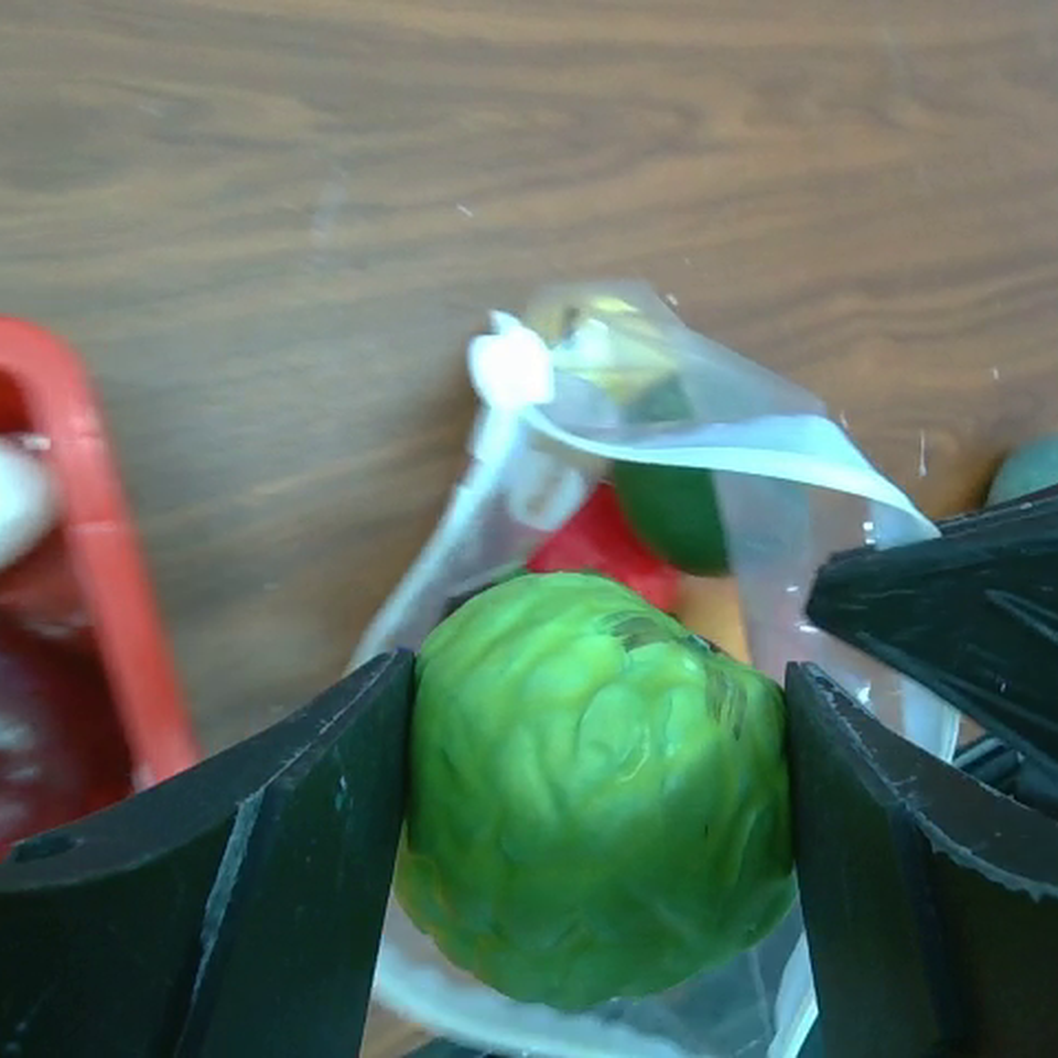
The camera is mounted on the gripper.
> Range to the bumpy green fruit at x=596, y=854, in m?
0.120 meters.
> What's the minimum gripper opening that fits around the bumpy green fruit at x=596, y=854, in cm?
5.7 centimeters.
